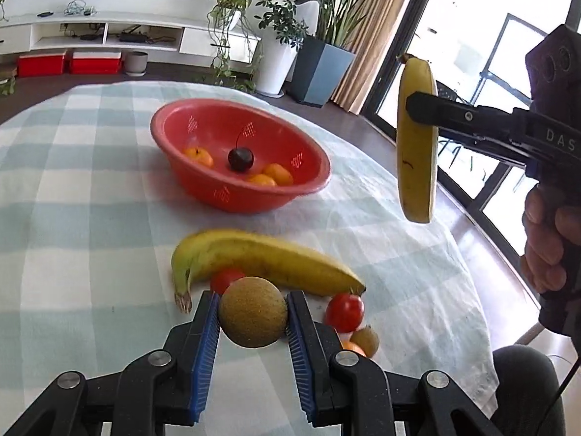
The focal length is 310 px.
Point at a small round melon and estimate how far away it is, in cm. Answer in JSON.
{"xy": [252, 318], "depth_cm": 11.7}
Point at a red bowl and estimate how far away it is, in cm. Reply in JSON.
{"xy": [228, 192], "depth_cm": 26.9}
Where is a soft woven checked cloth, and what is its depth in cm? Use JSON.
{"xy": [40, 213], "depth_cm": 23.5}
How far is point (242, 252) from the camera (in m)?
0.24
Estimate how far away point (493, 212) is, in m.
1.74
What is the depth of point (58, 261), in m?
0.21
